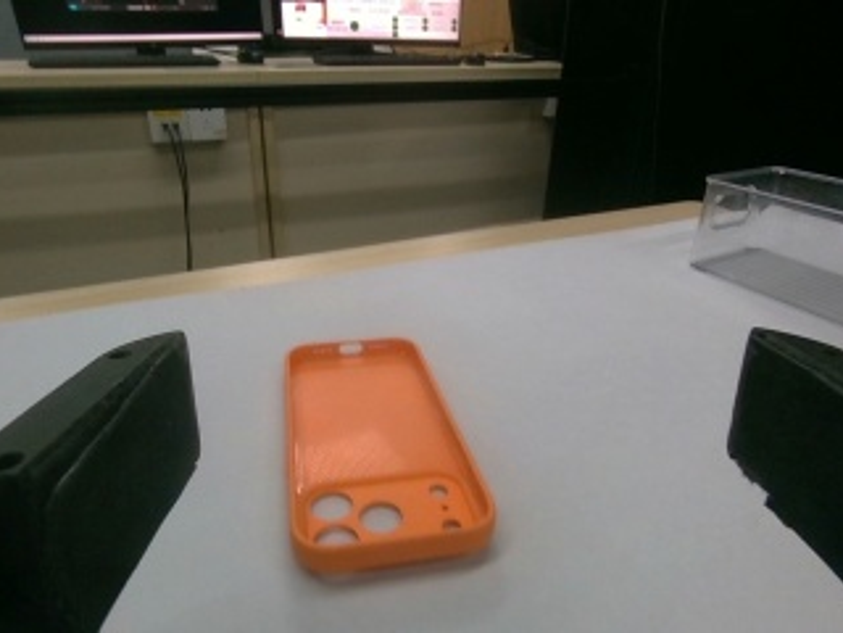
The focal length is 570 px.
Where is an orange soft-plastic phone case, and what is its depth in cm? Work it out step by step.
Location: (391, 507)
Edges: (288, 458), (467, 451)
Size in the image = √((467 − 288)² + (458 − 451)²) = 179 px
Physical size ≈ 7.8 cm
Depth = focal length × physical size / size in the image = 570 × 7.8 / 179 = 24.8 cm
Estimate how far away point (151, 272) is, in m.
1.441
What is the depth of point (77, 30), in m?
1.486
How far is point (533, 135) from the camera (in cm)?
185.2
